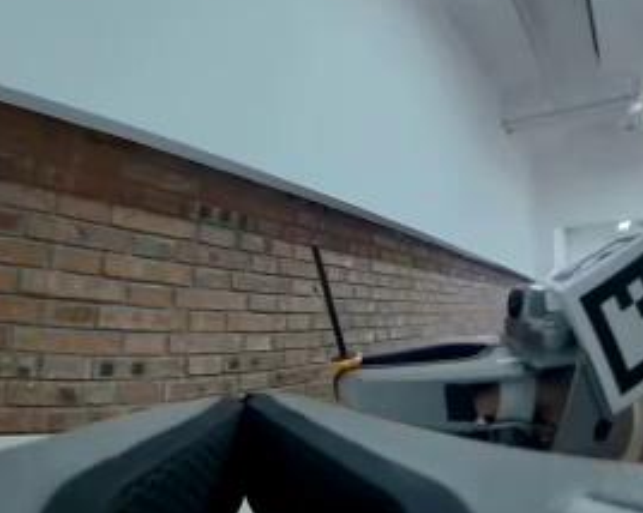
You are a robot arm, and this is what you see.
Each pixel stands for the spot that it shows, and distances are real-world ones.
> Now find how far point 274,13 is from point 317,3.
About 0.271 m.
> Point 121,53 and point 560,180: how much farther off is the second one?
About 4.221 m.
> How far is point 274,13 from where the picture was taken?
About 0.946 m.
> distance from point 560,180 to point 315,317?
About 5.066 m.
> What distance is there between point 121,53 and point 63,423?
About 0.812 m.
> Report the depth value at point 63,423.
About 0.636 m.
> Point 317,3 is how far from the camera?
About 1.119 m.
> Find the distance between point 250,197 and the camera.
About 1.053 m.
